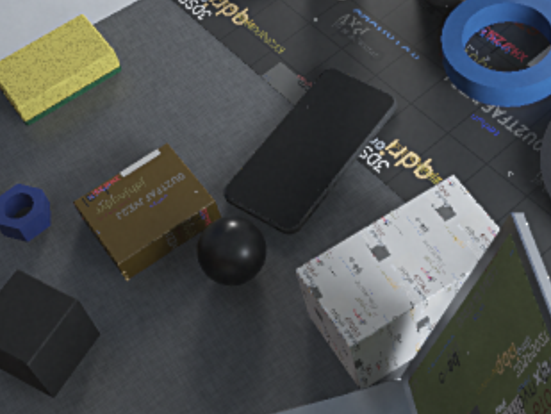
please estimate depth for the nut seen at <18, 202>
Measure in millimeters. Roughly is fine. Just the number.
939

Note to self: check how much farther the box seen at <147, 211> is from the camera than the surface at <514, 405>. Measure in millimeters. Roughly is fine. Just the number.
244

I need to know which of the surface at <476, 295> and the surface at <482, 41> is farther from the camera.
surface at <482, 41>

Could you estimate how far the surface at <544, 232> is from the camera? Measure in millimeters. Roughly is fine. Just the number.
850

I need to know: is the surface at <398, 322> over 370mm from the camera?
yes

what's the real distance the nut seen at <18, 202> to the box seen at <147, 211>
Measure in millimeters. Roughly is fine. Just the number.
118

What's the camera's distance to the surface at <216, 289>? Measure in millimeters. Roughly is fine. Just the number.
874

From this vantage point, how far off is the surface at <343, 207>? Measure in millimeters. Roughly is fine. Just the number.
894

